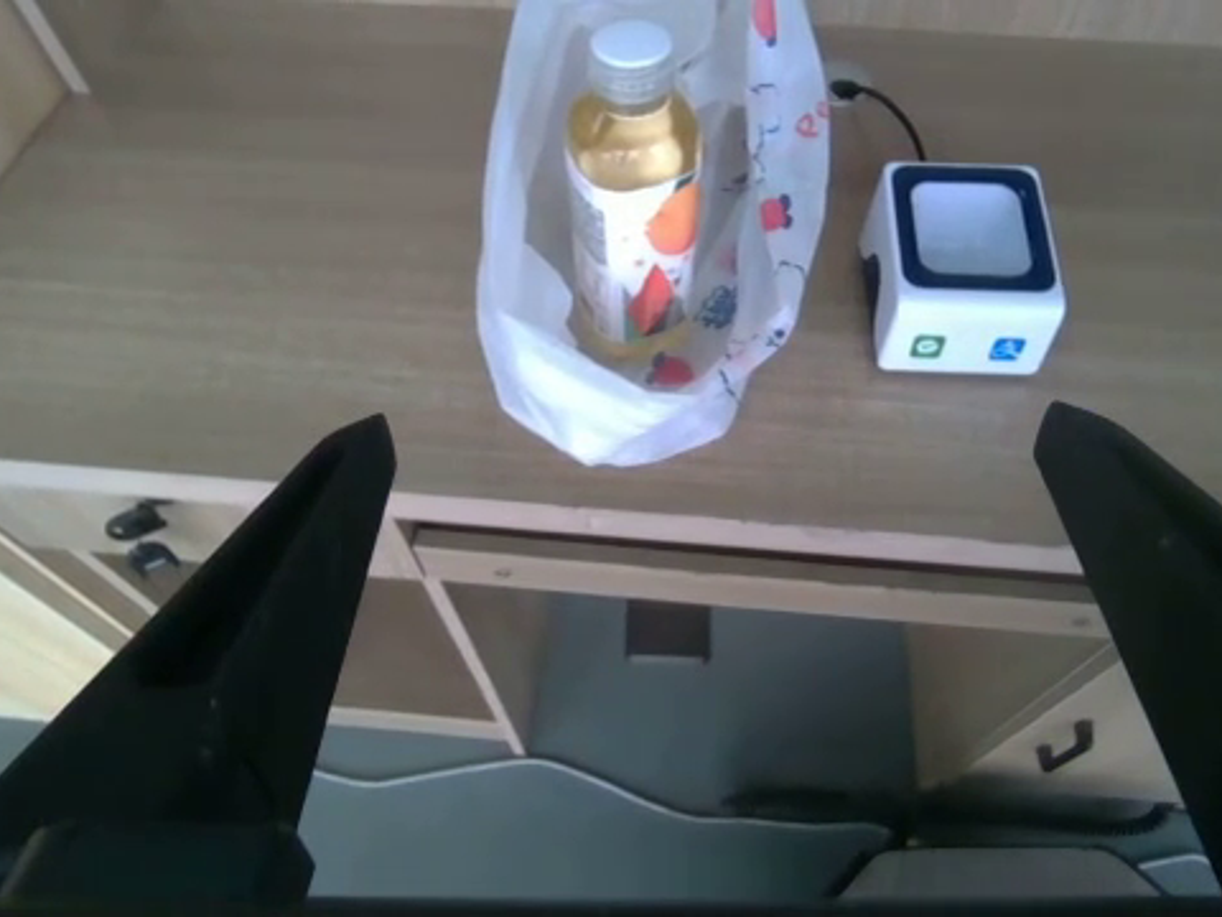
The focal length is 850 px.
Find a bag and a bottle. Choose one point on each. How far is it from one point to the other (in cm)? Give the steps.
Bag: pixel (619, 416), depth ~ 39.8 cm
Bottle: pixel (630, 123), depth ~ 38.7 cm
Gap in the image plane ~ 13.4 cm
Depth gap = 39.8 - 38.7 = 1.1 cm
Straight-line distance = sqrt(gap in the image plane**2 + depth gap**2) = sqrt(13.4**2 + 1.1**2) = 13.4 cm
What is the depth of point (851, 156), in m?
0.612
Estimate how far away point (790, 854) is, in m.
1.026
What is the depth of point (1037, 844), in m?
1.088
